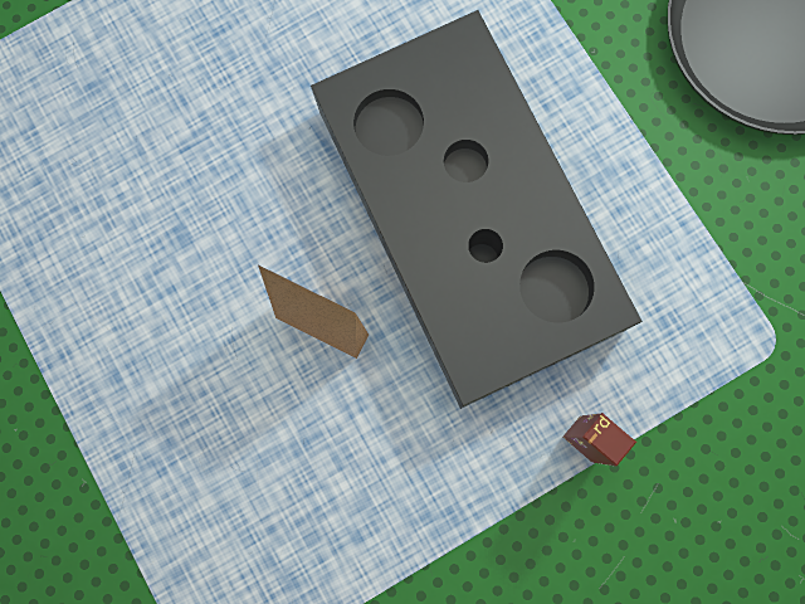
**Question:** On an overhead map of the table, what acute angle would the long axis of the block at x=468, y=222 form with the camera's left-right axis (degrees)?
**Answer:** Approximately 65°.

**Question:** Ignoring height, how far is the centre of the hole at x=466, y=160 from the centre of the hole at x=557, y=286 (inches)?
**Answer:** Approximately 3.3 in.

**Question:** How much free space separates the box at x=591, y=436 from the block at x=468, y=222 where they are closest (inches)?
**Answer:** Approximately 1.2 in.

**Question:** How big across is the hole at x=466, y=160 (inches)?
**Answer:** Approximately 1.0 in.

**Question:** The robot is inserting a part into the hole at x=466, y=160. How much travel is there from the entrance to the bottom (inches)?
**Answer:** Approximately 0.5 in.

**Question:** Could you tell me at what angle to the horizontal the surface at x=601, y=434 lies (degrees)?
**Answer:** Approximately 0°.

